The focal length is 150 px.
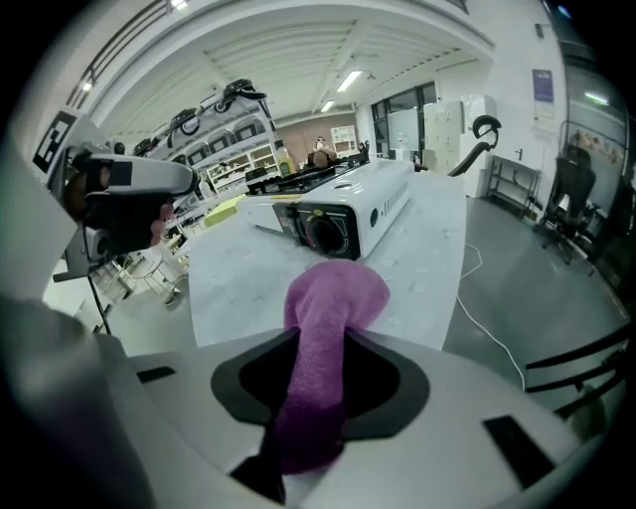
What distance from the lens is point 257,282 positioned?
0.195 metres

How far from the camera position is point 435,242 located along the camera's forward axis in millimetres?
175

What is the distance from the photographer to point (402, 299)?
0.128m

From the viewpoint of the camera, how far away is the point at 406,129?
3203mm

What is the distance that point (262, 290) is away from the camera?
0.594 ft

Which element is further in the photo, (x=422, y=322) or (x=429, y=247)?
(x=429, y=247)

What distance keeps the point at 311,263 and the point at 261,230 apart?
20.5 cm

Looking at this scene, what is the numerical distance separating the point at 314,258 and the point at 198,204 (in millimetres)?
2116

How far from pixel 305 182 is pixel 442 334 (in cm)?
28.5

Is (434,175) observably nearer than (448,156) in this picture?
Yes

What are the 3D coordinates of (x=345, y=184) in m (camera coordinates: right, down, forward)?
(0.030, -0.097, 0.191)

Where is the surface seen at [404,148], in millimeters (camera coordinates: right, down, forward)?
(2240, -2936, 3286)

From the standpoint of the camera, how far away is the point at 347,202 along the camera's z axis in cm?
13.9

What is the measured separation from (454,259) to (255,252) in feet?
1.001

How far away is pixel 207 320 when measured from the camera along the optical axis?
0.520 ft

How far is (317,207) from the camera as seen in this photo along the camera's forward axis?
0.528 feet

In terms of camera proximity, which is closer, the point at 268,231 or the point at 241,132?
the point at 268,231
